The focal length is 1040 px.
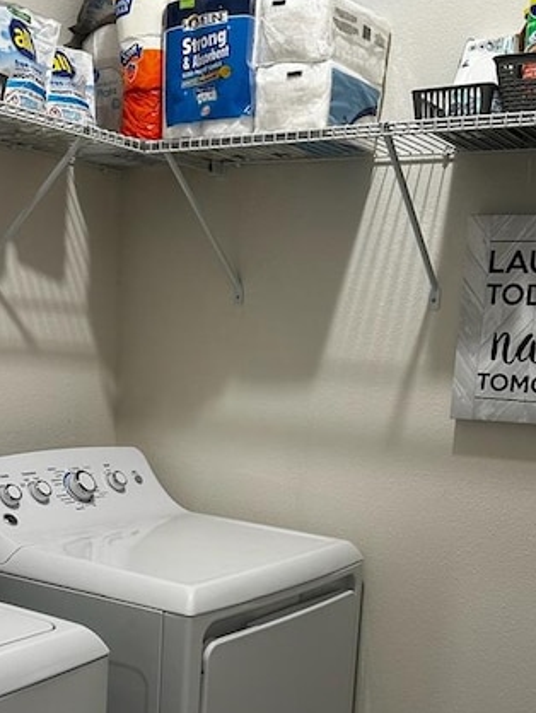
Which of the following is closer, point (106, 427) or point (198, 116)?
point (198, 116)

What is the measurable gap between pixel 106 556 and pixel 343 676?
2.16 feet

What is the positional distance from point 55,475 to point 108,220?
0.72 meters

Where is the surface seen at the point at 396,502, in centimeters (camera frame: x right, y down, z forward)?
(28, 32, 229)

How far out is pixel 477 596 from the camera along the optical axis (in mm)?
2193

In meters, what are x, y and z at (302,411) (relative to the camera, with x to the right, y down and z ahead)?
(0.08, 0.13, 2.42)

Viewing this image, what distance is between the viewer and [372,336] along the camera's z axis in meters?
2.33

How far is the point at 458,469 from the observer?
2.22 meters

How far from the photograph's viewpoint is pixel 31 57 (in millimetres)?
2132

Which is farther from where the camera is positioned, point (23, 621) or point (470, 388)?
point (470, 388)

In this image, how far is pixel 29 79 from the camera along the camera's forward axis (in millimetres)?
2120

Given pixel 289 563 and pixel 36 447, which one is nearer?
pixel 289 563

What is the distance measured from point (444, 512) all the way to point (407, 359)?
34cm

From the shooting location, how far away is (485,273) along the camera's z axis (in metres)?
2.18

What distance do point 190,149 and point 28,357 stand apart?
1.96ft

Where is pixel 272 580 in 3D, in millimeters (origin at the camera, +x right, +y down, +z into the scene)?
(9, 423, 1930)

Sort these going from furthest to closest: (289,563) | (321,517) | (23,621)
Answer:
(321,517) → (289,563) → (23,621)

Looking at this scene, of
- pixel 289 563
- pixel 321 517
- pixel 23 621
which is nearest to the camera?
pixel 23 621

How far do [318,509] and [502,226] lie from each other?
74 cm

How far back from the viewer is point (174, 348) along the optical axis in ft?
8.49

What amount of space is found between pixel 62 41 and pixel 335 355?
924mm

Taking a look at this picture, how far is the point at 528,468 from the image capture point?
7.04 feet

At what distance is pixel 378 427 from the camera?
232cm
